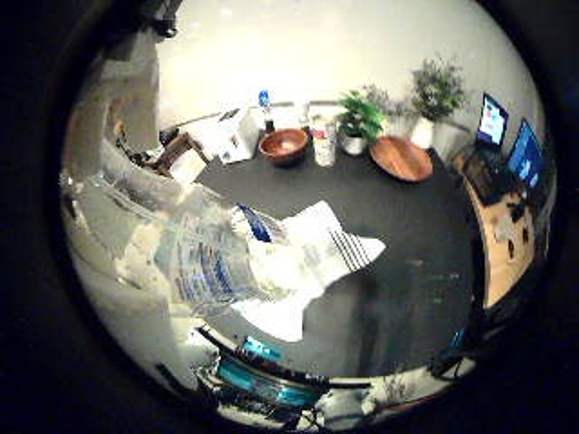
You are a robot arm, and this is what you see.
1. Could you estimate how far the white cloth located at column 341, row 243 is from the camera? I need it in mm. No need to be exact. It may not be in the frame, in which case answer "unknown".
284
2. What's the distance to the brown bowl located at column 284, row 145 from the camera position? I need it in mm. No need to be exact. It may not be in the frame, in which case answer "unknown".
580
